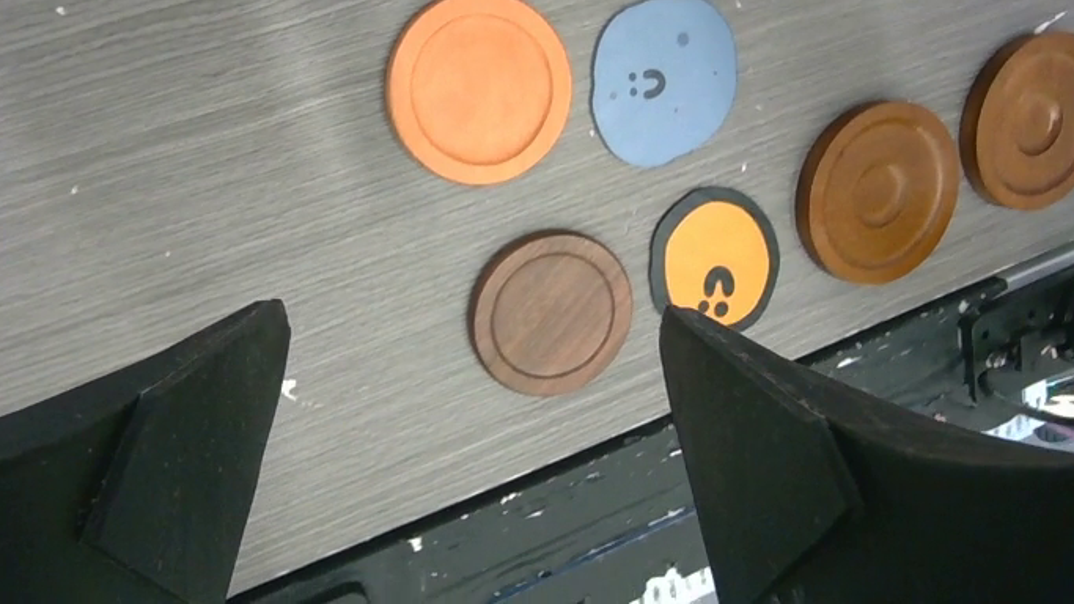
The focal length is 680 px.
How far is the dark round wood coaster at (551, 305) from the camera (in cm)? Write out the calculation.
True span ≈ 8.7 cm
Edges: (550, 233), (550, 394)
Apparent span = 394 − 233 = 161 px
Distance = focal length × true span / apparent span = 680 × 8.7 / 161 = 36.7 cm
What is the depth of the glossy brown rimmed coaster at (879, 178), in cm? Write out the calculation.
True span ≈ 10.6 cm
Edges: (865, 281), (889, 100)
Apparent span = √((889 − 865)² + (281 − 100)²) = 183 px
Distance = focal length × true span / apparent span = 680 × 10.6 / 183 = 39.4 cm
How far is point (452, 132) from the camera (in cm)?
32.0
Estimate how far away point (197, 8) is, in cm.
28.4
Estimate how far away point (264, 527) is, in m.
0.341
